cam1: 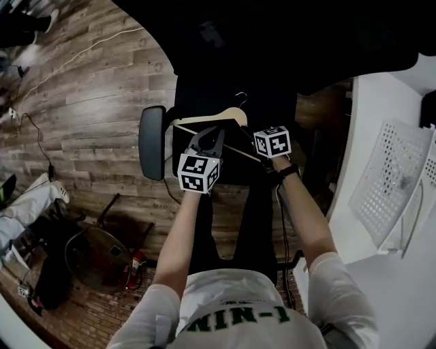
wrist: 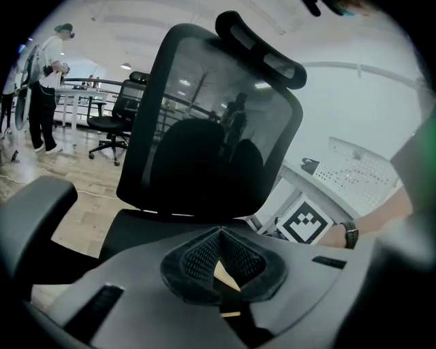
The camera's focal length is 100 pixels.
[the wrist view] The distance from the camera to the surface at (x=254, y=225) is 113.6 cm.
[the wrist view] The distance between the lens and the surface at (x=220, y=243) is 9.7 cm.
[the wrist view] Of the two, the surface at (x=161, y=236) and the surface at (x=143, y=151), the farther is the surface at (x=161, y=236).
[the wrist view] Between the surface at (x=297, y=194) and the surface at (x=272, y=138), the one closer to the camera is the surface at (x=272, y=138).
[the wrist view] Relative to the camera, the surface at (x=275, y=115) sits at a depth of 28.8 cm.
